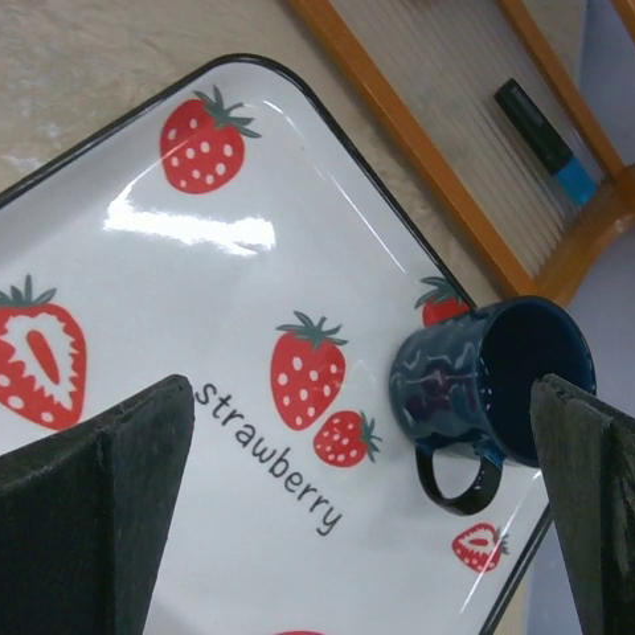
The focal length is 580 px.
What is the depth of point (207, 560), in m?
0.280
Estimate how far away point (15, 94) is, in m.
0.264
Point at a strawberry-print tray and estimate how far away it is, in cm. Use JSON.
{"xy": [207, 252], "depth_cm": 30.1}
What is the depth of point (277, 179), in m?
0.327
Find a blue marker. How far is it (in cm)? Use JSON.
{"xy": [541, 138], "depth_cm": 41.5}
